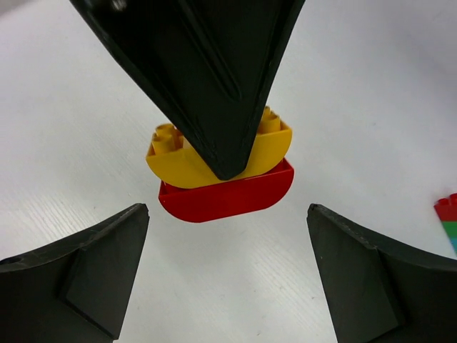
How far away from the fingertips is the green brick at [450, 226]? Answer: The fingertips are 298 mm from the green brick at [450, 226].
